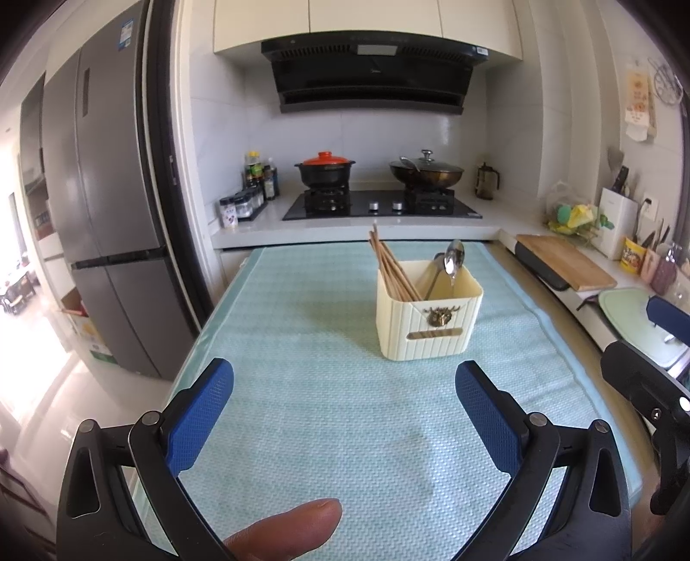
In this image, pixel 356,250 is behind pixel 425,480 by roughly 21.4 inches.
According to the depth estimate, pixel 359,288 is 24.6 inches from the camera.
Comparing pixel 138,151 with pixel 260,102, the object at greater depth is pixel 260,102.
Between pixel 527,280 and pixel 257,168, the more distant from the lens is pixel 257,168.
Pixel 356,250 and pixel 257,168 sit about 27.2 inches from each other.
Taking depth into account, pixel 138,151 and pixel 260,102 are 27.7 inches apart.
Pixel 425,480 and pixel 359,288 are 17.5 inches apart.
